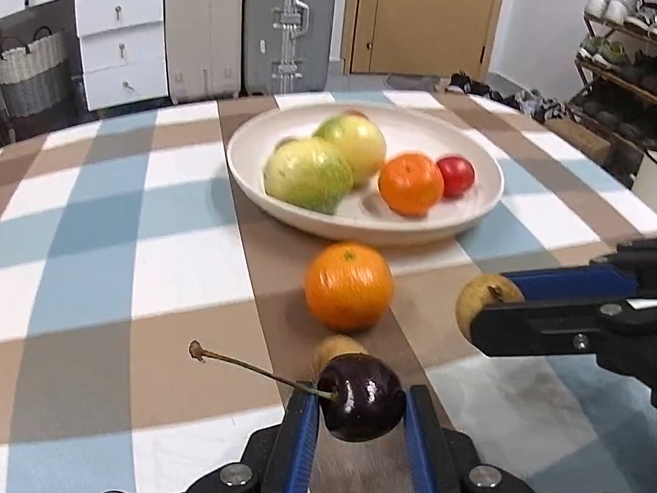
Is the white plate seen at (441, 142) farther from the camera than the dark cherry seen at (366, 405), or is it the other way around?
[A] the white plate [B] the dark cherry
A
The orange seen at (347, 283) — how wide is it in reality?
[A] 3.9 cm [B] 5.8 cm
A
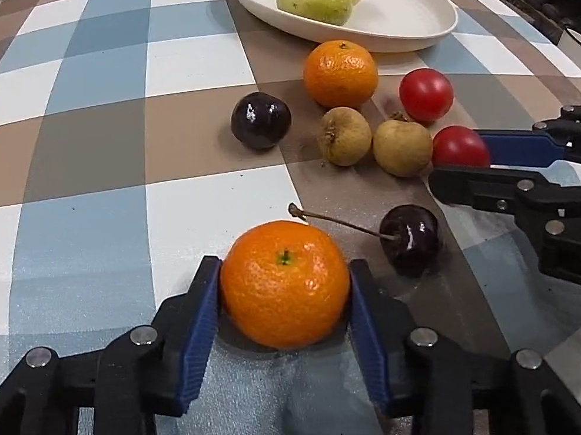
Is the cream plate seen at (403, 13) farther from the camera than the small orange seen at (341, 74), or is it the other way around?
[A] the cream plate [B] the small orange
A
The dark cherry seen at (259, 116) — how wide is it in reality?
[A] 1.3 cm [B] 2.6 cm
B
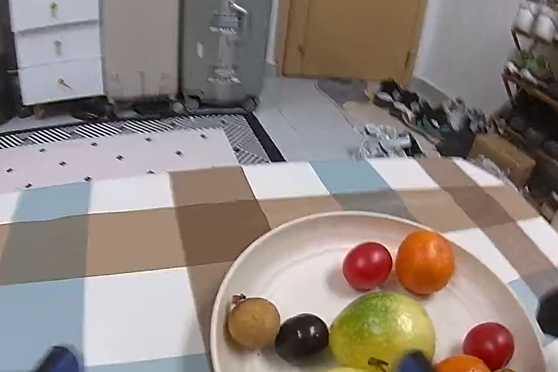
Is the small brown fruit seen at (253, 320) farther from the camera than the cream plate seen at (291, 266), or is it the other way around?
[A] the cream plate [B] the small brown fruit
A
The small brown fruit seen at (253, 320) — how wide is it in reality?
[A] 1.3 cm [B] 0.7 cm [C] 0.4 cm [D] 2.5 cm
D
